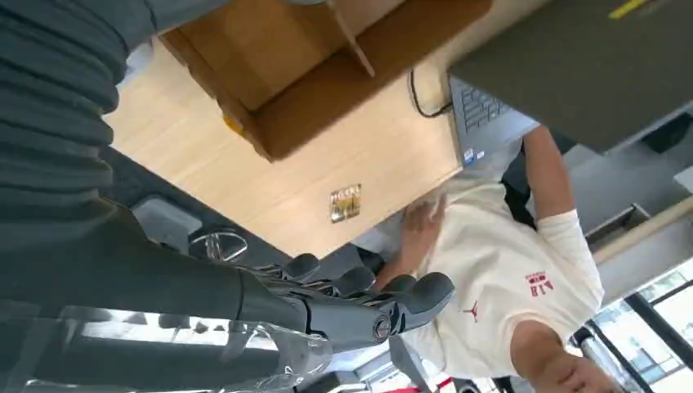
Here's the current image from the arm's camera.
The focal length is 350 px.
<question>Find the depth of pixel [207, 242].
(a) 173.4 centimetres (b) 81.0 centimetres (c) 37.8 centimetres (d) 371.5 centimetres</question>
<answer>(a)</answer>
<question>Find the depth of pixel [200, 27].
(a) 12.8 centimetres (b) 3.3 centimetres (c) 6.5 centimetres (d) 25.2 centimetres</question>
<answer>(d)</answer>
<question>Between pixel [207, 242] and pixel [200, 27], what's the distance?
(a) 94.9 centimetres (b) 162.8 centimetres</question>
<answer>(b)</answer>
